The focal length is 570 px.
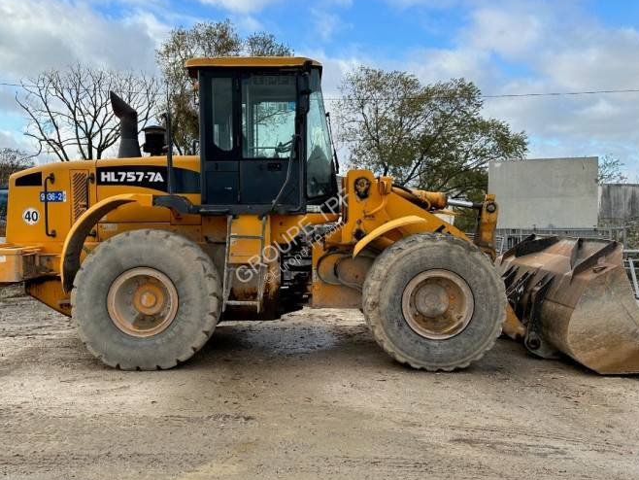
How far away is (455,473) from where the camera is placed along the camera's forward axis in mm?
3374

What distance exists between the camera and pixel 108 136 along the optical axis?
91.4ft

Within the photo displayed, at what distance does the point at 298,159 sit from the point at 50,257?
115 inches

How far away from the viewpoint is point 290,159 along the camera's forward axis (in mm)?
5731

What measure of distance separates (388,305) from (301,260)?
110cm

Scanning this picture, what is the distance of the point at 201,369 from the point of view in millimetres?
5551

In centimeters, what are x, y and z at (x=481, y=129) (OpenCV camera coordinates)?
(713, -488, 2566)

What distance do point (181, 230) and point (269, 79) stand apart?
6.12ft

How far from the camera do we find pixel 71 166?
618 cm

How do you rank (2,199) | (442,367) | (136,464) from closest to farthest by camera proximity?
1. (136,464)
2. (442,367)
3. (2,199)

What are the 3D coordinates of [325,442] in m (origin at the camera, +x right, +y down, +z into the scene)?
(0.04, 1.33, 3.76)

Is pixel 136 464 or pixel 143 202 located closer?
pixel 136 464

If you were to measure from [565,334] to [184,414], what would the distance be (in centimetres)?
356

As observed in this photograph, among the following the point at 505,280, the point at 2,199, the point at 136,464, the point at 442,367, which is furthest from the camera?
the point at 2,199

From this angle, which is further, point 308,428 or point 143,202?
point 143,202

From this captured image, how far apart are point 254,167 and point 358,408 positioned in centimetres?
260

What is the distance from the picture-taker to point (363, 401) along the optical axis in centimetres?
460

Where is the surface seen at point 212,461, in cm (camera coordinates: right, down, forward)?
(-66, 135, 350)

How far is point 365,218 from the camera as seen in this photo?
18.9 feet

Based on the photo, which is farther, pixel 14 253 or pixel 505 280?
pixel 505 280

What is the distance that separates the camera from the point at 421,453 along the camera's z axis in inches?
143

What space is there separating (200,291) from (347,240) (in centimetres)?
153

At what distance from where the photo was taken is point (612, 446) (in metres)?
3.82
